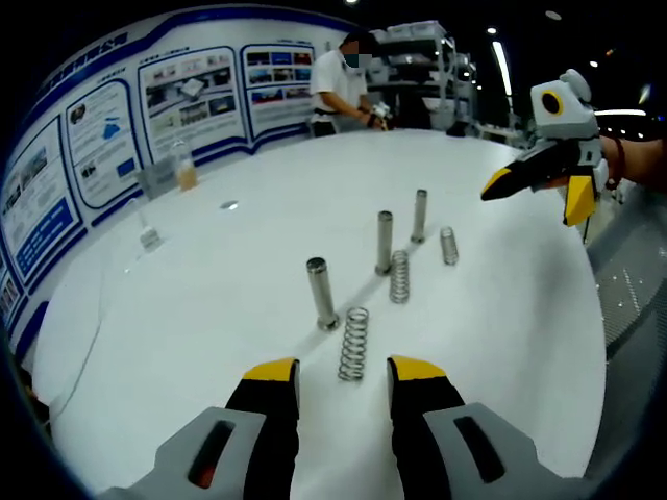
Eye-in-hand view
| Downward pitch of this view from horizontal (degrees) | 35 |
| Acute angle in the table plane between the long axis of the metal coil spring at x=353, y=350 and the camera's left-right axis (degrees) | 81 |
